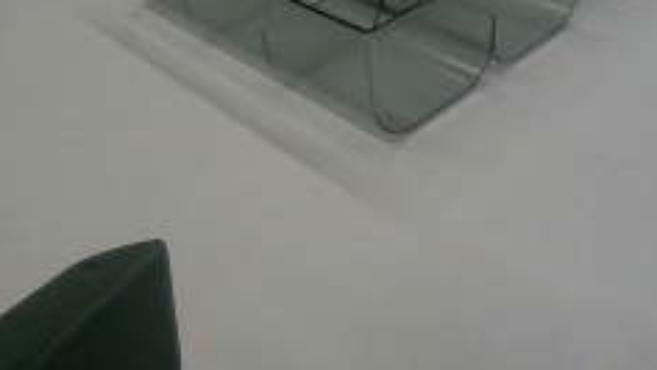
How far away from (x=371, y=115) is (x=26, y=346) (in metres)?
0.158

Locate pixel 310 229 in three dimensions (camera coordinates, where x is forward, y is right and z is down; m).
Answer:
(0.188, -0.005, 0.014)

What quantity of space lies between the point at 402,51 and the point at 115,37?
6.60 inches

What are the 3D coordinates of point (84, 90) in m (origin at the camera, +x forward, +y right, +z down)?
(0.269, -0.100, -0.039)

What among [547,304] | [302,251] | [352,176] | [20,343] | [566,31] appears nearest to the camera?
[20,343]

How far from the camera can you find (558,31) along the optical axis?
0.840 ft

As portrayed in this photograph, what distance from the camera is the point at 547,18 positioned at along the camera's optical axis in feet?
0.793

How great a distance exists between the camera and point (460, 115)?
0.722 feet

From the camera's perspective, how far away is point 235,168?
0.216 meters

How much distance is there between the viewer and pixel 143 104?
0.255 metres

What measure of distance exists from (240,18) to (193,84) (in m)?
0.038

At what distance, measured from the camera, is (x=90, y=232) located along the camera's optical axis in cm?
20.0

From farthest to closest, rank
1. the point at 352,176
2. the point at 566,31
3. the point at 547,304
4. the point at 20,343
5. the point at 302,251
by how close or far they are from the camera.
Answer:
the point at 566,31
the point at 352,176
the point at 302,251
the point at 547,304
the point at 20,343

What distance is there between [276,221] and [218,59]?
0.109 metres

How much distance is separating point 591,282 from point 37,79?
0.795 feet

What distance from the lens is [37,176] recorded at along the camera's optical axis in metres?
0.227

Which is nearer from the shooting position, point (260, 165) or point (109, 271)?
point (109, 271)

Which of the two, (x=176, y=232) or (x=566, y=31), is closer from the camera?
(x=176, y=232)

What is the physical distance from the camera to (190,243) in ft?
0.625

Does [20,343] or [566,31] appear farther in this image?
[566,31]

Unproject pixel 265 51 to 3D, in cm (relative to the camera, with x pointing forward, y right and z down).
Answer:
(24.2, -2.3, -5.1)

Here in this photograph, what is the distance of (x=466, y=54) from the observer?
216 mm

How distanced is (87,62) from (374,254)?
0.587 feet
